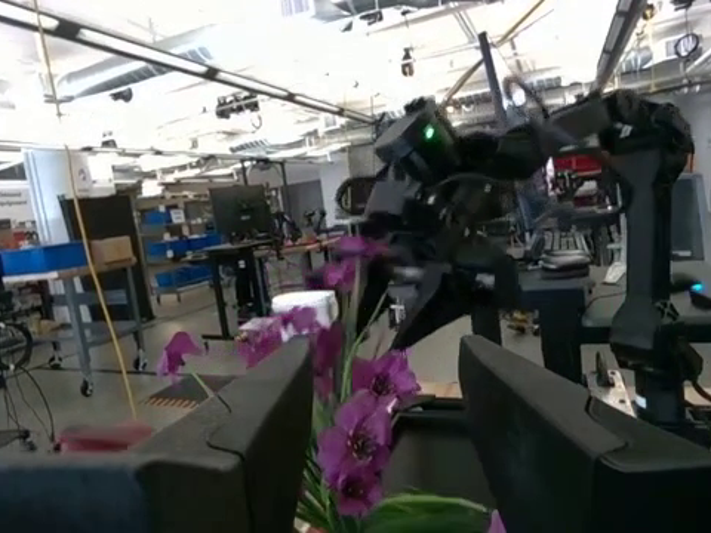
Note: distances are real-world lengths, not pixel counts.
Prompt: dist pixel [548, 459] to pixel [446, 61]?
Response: Just about 535 cm.

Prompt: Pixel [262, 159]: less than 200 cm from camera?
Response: no

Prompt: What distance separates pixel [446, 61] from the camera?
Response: 490 cm, roughly.

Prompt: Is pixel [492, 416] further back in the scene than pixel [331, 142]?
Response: no

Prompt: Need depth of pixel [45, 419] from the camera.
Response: About 309 cm from the camera.

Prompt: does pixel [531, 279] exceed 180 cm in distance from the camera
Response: no

